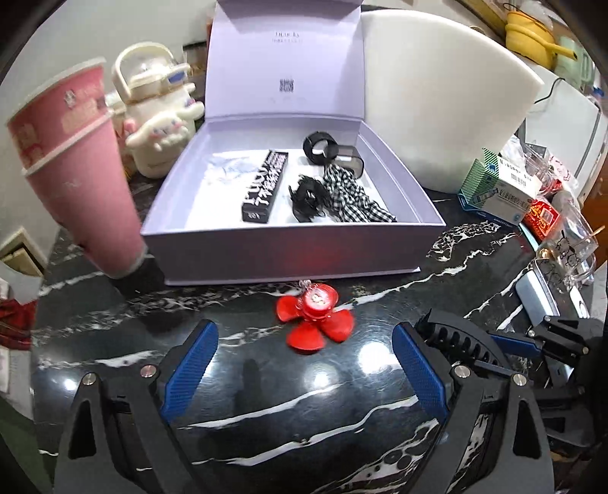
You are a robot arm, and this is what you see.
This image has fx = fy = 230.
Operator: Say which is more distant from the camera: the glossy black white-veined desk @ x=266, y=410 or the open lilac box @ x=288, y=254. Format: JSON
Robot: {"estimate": "open lilac box"}
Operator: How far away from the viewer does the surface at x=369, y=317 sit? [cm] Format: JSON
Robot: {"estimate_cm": 16.8}
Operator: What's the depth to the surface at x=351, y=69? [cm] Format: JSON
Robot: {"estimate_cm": 24.9}
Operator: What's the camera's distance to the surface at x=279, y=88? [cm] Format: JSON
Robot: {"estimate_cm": 25.4}
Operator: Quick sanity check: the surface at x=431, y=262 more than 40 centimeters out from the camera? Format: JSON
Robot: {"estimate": false}
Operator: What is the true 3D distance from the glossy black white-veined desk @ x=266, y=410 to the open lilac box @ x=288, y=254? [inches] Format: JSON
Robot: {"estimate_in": 4.1}
